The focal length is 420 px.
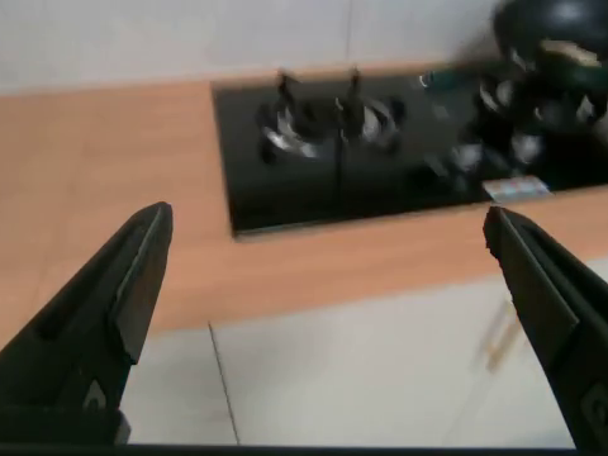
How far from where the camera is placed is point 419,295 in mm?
421

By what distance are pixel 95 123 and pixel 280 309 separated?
0.46m

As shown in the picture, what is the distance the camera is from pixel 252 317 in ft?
1.25

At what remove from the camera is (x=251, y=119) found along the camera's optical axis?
64.0cm

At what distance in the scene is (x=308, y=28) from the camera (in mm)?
776

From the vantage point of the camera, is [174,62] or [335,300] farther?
[174,62]

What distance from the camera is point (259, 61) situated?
797 millimetres

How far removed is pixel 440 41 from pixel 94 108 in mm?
679

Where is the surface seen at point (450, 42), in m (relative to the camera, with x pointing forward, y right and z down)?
(0.857, 0.305, -0.387)

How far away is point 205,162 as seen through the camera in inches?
21.76

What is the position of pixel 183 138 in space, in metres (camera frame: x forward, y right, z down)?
(0.600, -0.176, -0.130)

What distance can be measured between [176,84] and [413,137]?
43.2cm

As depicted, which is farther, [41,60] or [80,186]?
[41,60]

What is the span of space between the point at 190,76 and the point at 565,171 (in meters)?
0.64

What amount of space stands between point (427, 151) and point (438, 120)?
9.4 cm

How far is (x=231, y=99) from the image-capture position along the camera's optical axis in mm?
690

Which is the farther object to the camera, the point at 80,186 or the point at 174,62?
the point at 174,62

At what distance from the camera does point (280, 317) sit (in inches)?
15.21

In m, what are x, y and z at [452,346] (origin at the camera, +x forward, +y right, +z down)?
(0.538, 0.194, 0.154)

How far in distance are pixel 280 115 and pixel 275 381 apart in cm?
38.1

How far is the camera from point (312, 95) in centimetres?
66.7
